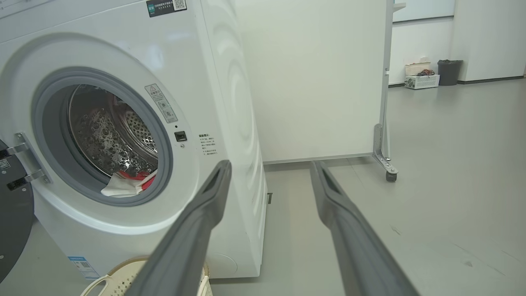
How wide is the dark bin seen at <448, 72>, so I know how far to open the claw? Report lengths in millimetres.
About 231 mm
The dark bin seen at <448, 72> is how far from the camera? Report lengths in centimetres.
About 225.2 cm
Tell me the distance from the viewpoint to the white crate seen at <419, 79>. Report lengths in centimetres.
About 237.9 cm
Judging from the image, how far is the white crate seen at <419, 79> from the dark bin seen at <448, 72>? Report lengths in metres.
About 0.296 m
